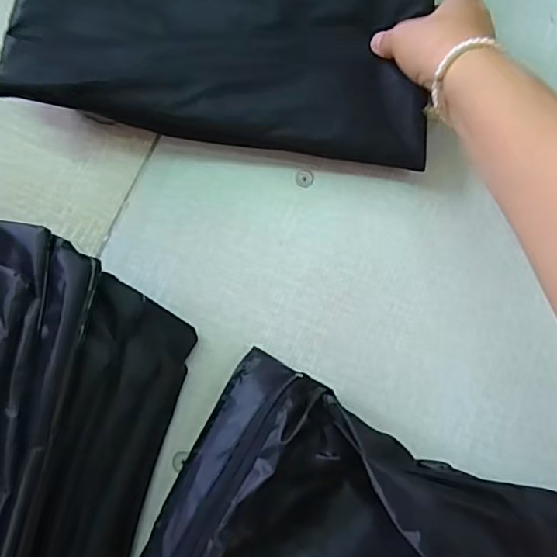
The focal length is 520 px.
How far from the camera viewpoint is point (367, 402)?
37.3 cm

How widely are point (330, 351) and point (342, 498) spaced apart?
0.094 metres

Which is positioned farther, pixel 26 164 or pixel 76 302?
pixel 26 164

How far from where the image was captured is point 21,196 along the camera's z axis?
0.400 meters

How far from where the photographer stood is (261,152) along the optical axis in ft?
1.311

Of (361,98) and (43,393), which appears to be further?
(361,98)

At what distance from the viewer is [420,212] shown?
1.273 feet

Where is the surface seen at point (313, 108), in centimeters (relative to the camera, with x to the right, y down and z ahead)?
(2.6, -12.4, 37.0)

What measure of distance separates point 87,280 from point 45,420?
86 millimetres

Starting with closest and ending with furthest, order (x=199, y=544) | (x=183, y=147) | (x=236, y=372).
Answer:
1. (x=199, y=544)
2. (x=236, y=372)
3. (x=183, y=147)

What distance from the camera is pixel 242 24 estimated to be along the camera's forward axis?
37.6 cm

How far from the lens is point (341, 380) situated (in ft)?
1.237

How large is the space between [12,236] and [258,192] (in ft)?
0.557

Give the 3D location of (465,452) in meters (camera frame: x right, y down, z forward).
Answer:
(0.128, 0.118, 0.366)

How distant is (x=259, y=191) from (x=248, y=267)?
0.192ft

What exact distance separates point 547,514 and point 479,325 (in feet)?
0.420

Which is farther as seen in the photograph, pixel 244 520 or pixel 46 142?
pixel 46 142

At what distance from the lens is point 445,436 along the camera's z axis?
369mm

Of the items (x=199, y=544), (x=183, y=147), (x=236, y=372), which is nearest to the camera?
(x=199, y=544)

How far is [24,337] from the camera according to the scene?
336 millimetres

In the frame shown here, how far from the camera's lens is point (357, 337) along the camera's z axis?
379 millimetres

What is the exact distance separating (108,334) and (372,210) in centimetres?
20.5

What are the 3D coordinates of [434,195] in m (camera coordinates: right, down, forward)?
(0.118, -0.063, 0.386)
